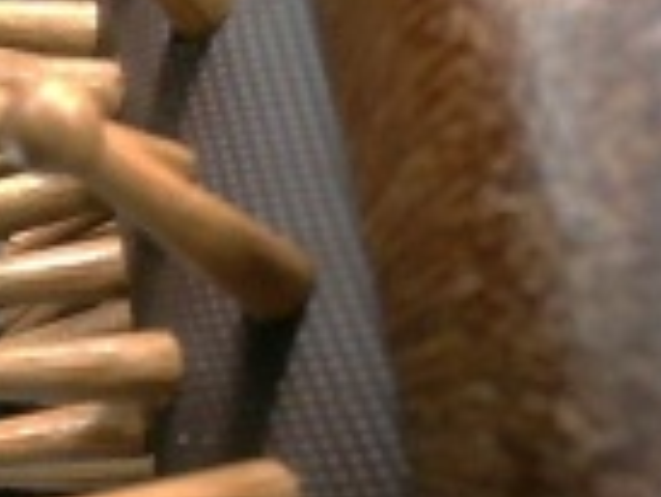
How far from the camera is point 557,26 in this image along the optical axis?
0.177ft

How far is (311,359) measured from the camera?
0.07 meters

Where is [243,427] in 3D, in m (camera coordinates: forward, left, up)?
(0.073, 0.006, -0.012)

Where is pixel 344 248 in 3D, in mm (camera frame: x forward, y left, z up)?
(66, -1, 0)

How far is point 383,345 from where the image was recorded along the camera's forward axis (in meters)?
0.06

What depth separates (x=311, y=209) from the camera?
69 millimetres

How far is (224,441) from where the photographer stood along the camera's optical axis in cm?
7.4

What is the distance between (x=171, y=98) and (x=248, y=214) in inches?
0.57

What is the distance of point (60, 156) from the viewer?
0.07 m

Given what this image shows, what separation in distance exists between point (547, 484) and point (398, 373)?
11mm

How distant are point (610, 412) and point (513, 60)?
17mm

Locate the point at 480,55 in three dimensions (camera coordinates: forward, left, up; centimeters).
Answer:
(5.5, -0.7, 0.9)

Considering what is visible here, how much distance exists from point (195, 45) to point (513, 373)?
4.0 cm

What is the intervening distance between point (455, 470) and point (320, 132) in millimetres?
25

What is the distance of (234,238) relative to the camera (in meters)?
0.07

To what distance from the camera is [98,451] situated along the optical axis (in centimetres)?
8.3

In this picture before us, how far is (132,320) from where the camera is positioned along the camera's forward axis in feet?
0.28
